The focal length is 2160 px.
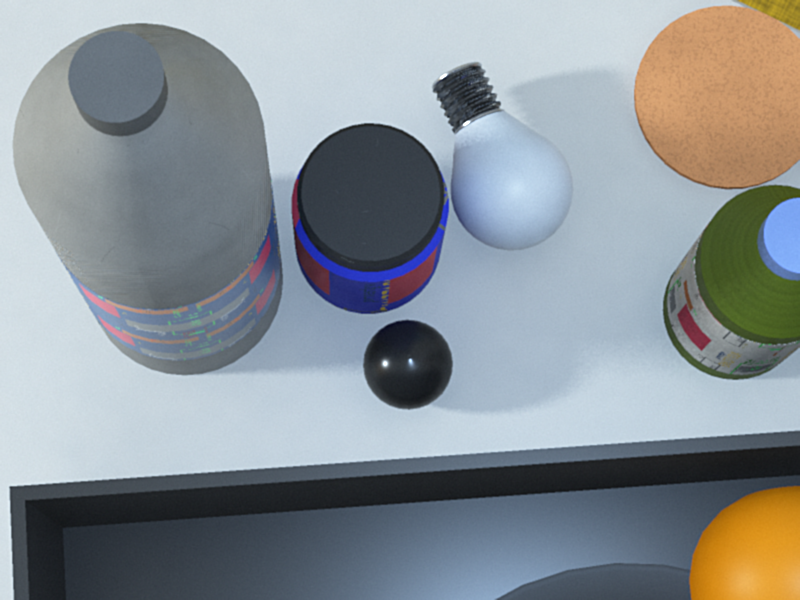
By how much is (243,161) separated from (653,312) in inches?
11.82

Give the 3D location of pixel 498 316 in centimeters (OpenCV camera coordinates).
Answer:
(4.5, 0.7, 98.3)

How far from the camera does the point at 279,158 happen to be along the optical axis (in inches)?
39.16

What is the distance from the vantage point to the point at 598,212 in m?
0.994

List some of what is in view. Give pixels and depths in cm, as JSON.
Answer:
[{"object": "bulb", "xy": [501, 166], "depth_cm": 94.1}, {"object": "jar", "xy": [369, 218], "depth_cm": 89.0}]

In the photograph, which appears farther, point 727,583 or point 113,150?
point 727,583

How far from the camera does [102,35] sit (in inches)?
26.77

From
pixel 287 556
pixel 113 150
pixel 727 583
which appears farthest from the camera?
pixel 287 556

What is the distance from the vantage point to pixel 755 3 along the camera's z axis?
1.730 metres

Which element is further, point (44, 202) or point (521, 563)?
point (521, 563)

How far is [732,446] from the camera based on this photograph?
85.3cm

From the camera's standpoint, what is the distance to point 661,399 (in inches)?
38.48

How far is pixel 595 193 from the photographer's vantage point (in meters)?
0.995

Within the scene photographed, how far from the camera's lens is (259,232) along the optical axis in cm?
80.9

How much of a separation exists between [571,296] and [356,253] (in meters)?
0.138

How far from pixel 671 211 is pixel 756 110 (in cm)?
6.2

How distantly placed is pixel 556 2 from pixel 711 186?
0.113 meters

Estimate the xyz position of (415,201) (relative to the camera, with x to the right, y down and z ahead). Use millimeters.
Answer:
(6, -41, 892)
